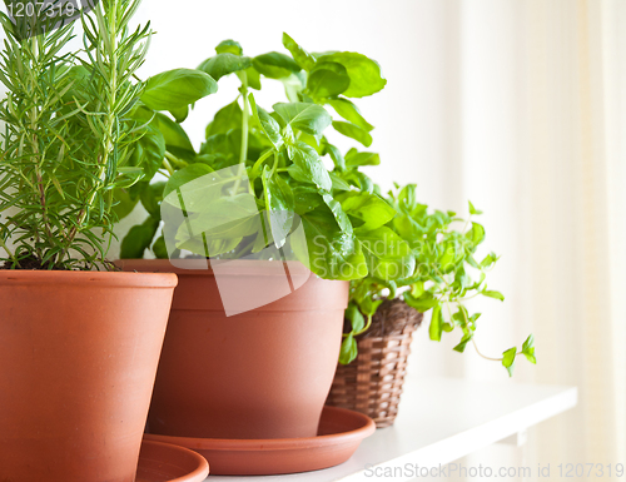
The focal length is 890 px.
For a two-finger grasp, how wide is the mint plant seen at [431, 277] in metres? Return JSON.
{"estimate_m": 0.191}

For a two-finger grasp, how wide is the terracotta pot seen at [247, 351] in metres? Return JSON.
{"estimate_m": 0.163}

For a two-finger grasp, how wide is the basil plant seen at [269, 157] in metres? Return JSON.
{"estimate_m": 0.189}

What does the terracotta saucer seen at [283, 450] measure lengthwise in metres? Return JSON.
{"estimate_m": 0.156}

